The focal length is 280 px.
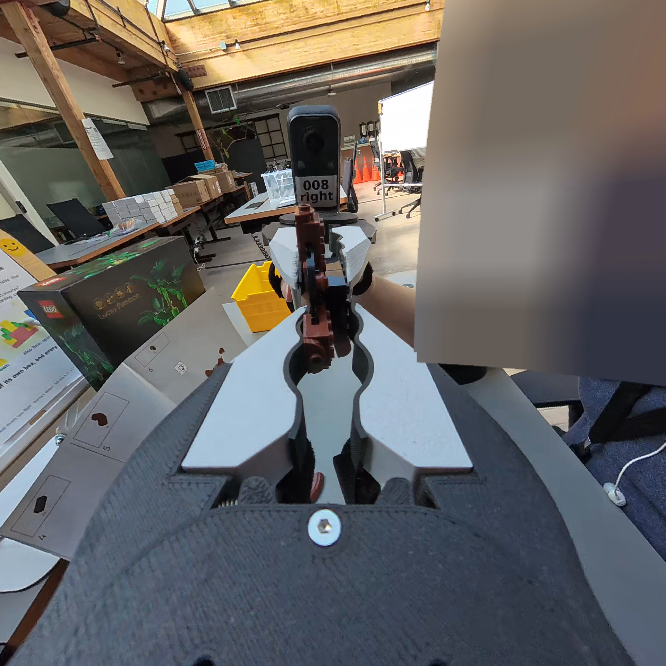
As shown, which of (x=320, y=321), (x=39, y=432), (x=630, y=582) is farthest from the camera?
(x=39, y=432)

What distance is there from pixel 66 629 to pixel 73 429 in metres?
0.352

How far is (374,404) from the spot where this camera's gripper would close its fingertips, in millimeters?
82

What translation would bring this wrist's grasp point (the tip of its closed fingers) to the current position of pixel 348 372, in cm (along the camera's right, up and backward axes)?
(2.9, -8.5, -35.0)

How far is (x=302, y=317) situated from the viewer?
120 millimetres

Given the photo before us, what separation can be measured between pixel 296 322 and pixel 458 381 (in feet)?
1.283

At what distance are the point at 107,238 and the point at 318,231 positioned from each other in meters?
2.974

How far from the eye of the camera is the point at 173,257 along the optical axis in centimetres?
40.7

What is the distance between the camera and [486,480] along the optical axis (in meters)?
0.061

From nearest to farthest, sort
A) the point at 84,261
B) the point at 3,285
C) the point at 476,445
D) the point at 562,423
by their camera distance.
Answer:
the point at 476,445 < the point at 3,285 < the point at 562,423 < the point at 84,261

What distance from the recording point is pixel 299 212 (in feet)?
0.375

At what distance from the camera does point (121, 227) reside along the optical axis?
2.416m

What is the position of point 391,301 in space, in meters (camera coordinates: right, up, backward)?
(0.087, 0.046, -0.417)

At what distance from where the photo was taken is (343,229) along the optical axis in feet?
0.750

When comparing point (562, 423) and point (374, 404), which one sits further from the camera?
point (562, 423)

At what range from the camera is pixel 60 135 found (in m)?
4.610

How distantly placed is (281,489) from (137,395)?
0.654 ft

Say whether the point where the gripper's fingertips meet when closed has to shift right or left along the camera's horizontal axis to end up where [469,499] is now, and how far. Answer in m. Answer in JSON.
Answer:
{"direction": "right", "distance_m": 0.029}

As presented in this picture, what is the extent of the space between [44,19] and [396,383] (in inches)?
265.58

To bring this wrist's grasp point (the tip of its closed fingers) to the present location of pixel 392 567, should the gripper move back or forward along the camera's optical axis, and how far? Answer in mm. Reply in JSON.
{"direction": "back", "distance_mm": 107}

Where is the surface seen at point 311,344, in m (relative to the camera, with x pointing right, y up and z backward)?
(-0.008, -0.004, -0.105)

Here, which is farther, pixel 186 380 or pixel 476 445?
pixel 186 380

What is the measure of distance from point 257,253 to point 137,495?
13.974 ft

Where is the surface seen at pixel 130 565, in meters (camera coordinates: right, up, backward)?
(-0.033, -0.038, -0.046)

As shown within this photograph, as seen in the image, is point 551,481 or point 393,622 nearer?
point 393,622

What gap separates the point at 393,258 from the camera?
9.904 feet

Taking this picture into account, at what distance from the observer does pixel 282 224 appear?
0.822 ft
